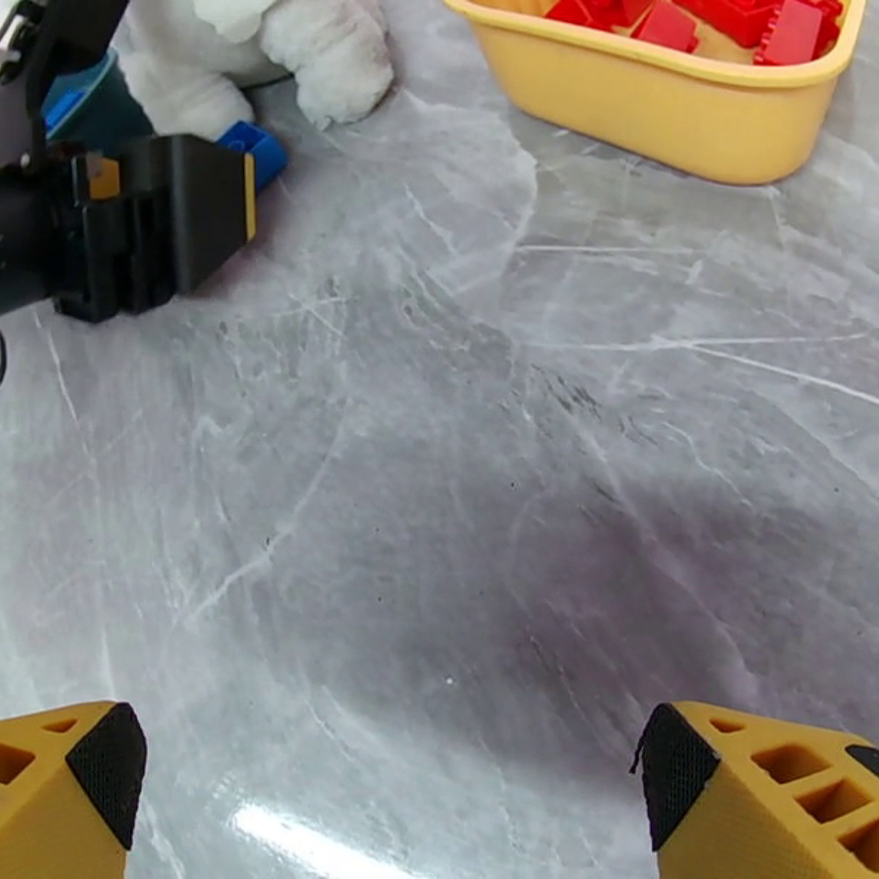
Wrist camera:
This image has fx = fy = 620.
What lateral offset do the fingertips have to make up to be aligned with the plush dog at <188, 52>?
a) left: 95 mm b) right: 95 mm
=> a
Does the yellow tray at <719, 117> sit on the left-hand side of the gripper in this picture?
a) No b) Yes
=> a
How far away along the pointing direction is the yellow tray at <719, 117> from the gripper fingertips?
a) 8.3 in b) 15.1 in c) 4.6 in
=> c
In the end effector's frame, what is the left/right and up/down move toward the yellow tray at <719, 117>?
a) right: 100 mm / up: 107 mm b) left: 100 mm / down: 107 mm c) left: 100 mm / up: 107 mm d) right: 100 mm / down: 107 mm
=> a
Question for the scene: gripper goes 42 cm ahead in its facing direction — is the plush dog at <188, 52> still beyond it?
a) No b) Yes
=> a
